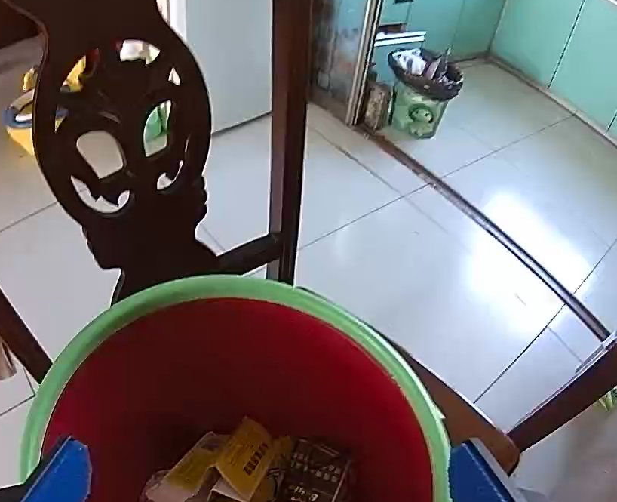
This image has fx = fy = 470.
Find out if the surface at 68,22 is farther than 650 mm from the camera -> No.
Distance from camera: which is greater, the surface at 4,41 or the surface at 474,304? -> surface at 4,41
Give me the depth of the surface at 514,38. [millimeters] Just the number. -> 2289
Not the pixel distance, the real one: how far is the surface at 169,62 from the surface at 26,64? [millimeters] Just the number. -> 2226
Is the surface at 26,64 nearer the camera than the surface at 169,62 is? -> No.
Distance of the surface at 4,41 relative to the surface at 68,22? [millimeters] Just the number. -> 2711
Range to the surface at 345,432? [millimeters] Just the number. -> 339
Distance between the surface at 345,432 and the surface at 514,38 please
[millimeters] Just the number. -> 2657
